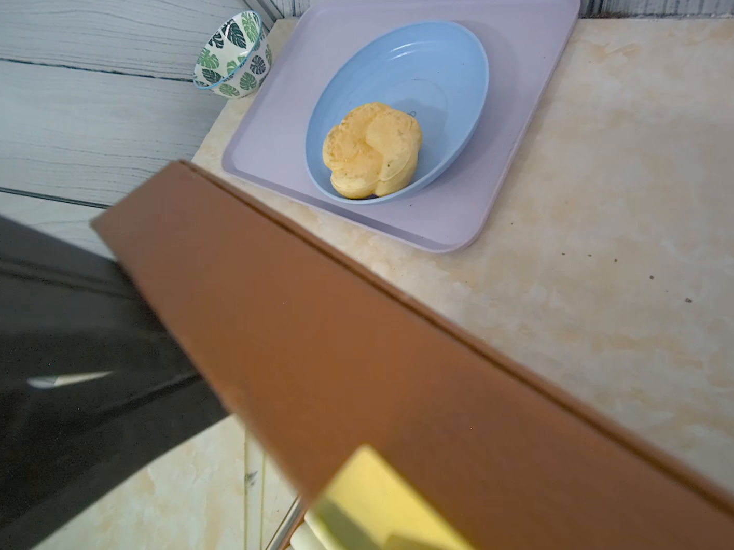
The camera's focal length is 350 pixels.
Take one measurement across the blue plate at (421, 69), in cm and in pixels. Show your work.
Actual size ≈ 19.9 cm
Edge pixels: (320, 191), (475, 36)
Apparent size = √((475 - 320)² + (191 - 36)²) = 219 px
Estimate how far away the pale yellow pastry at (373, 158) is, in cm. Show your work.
Actual size ≈ 8.4 cm
Edge pixels: (366, 104), (379, 195)
Apparent size = √((379 - 366)² + (195 - 104)²) = 92 px
Distance from the camera = focal length · actual size / apparent size = 350 · 8.4 / 92 = 32.0 cm
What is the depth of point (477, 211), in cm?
28.6
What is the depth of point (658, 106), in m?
0.26
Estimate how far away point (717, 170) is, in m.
0.23
